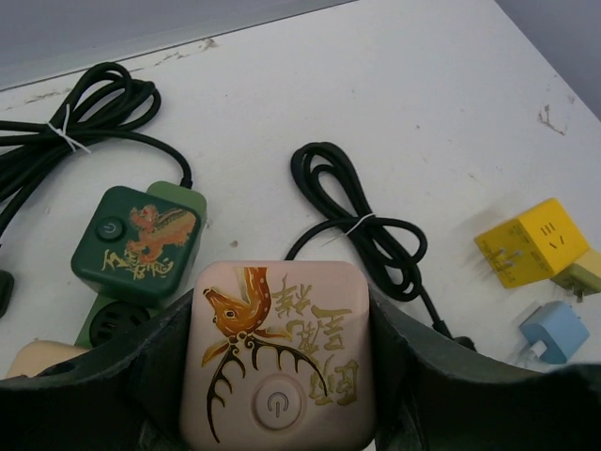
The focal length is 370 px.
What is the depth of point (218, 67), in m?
0.366
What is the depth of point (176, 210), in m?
0.211
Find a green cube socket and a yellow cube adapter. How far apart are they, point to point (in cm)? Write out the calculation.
Green cube socket: at (138, 244), depth ~ 19.8 cm
Yellow cube adapter: at (535, 244), depth ~ 31.5 cm
Gap in the image plane ~ 29.0 cm
Depth gap = 31.5 - 19.8 = 11.7 cm
Total distance = sqrt(gap in the image plane**2 + depth gap**2) = sqrt(29.0**2 + 11.7**2) = 31.3 cm
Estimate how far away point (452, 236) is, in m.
0.367
